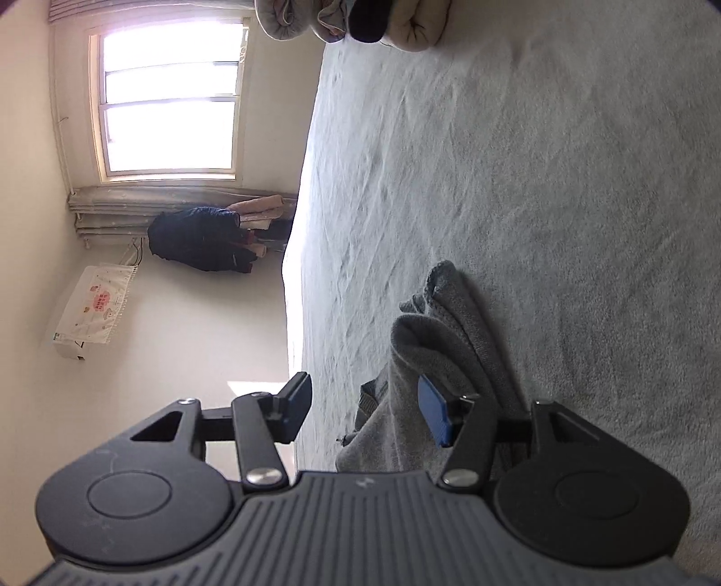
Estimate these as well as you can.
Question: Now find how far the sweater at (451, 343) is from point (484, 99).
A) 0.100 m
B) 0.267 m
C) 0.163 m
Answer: C) 0.163 m

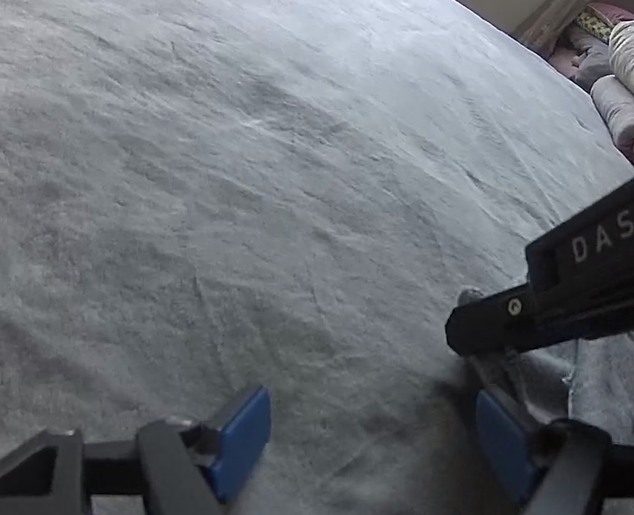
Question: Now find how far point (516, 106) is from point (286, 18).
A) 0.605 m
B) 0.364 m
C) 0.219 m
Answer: B) 0.364 m

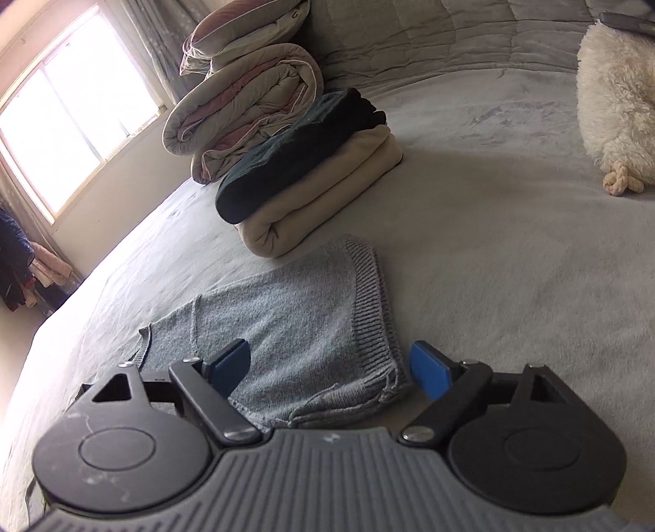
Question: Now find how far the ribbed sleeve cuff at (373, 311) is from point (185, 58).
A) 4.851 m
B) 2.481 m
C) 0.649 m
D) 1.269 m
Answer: D) 1.269 m

